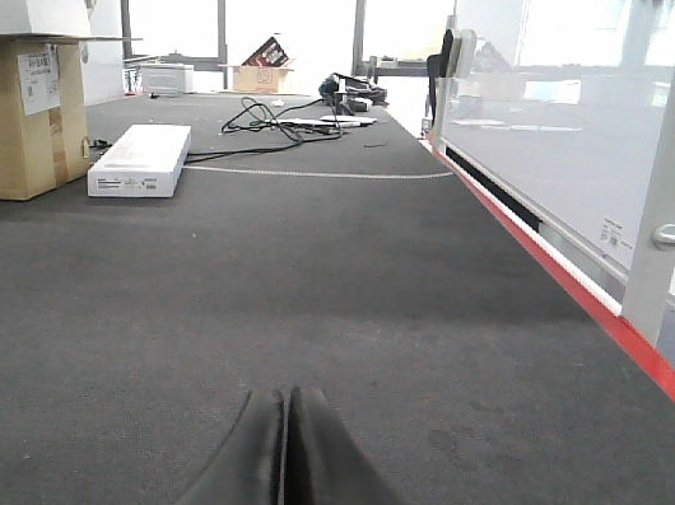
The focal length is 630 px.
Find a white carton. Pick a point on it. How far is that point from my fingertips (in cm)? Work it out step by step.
Where the fingertips would meet: pixel (287, 433), depth ≈ 12.0 cm
White carton: pixel (142, 167), depth ≈ 107.1 cm
Forward = object depth − fingertip depth = 107.1 − 12.0 = 95.1 cm
Right of the fingertips ≈ -24.7 cm
Down from the fingertips ≈ -21.7 cm
Distance = √(forward² + right² + down²) = √(95.1² + (-24.7)² + (-21.7)²) = 100.6 cm
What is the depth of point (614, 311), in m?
0.649
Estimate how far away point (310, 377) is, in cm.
50.4
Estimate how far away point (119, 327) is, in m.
0.579
